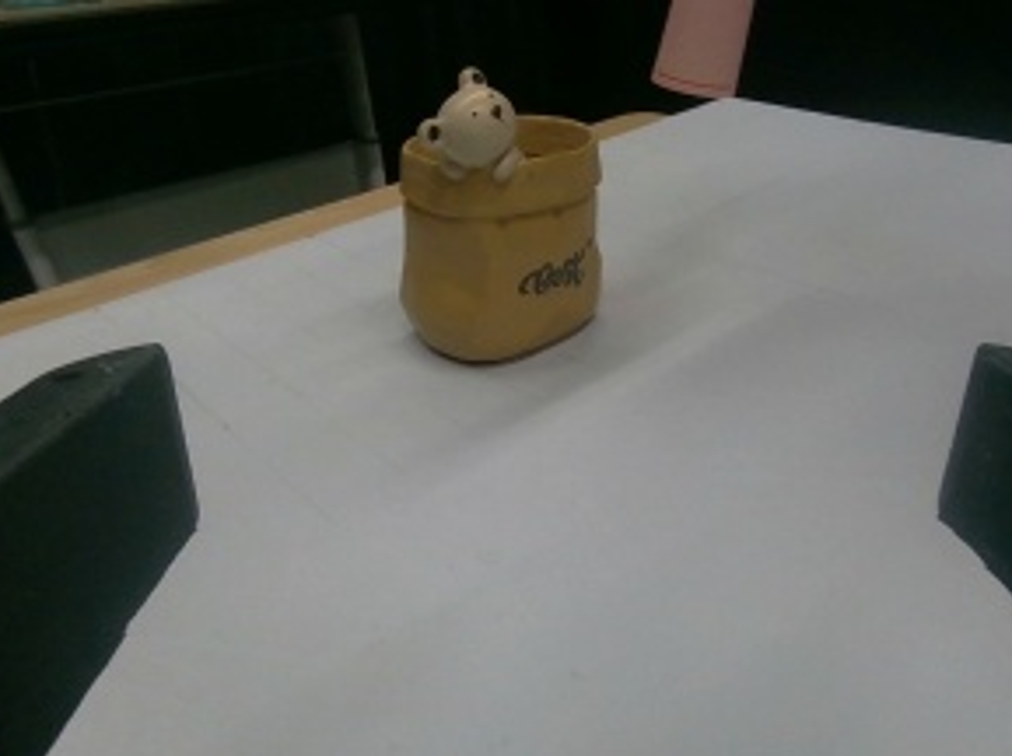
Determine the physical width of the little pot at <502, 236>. For the little pot at <502, 236>, the width is 7.4 cm.
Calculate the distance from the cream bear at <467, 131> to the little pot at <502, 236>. Between the cream bear at <467, 131> and the little pot at <502, 236>, the distance is 4.0 cm.
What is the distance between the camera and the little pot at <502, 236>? The distance between the lens and the little pot at <502, 236> is 27.6 cm.
